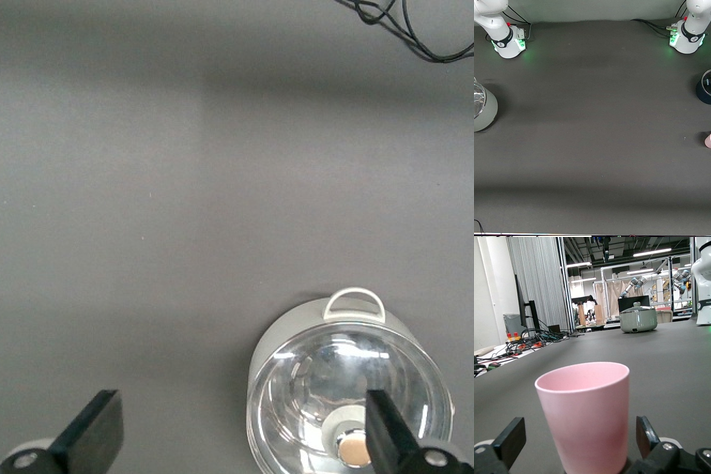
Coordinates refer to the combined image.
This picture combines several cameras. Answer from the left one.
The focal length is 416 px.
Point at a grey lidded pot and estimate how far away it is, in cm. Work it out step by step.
Pixel: (346, 407)
Opposite edges: (253, 454), (419, 342)
Size in pixels = √((419 − 253)² + (454 − 342)²) = 200 px
Real size ≈ 23.2 cm
Depth = focal length × real size ÷ size in pixels = 416 × 23.2 ÷ 200 = 48.3 cm
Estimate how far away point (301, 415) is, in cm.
58.0
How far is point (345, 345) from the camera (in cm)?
57.6
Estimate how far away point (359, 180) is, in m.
0.579
